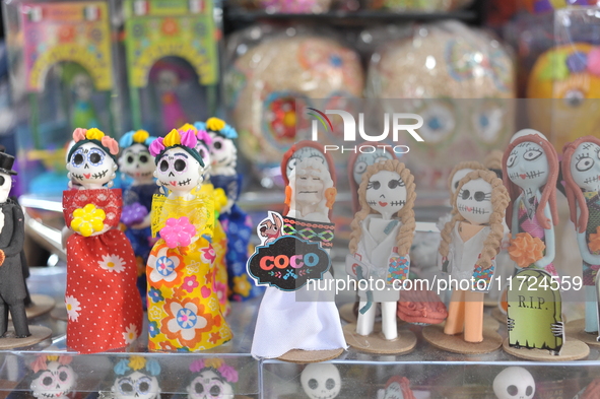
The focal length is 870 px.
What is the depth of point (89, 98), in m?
0.87
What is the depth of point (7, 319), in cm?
60.7
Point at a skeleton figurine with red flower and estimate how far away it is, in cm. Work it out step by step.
Location: (183, 253)
Endpoints: (177, 131), (187, 350)
Span in pixels = sqrt((187 - 177)^2 + (350 - 131)^2) = 219 px
Real span ≈ 14.9 cm
Depth = focal length * real span / span in pixels = 870 * 14.9 / 219 = 59.2 cm
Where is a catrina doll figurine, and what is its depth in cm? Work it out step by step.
Location: (97, 250)
Endpoints: (89, 130), (106, 349)
Span in pixels = sqrt((106 - 89)^2 + (349 - 130)^2) = 220 px
Real span ≈ 15.1 cm
Depth = focal length * real span / span in pixels = 870 * 15.1 / 220 = 59.7 cm
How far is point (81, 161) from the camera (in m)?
0.59
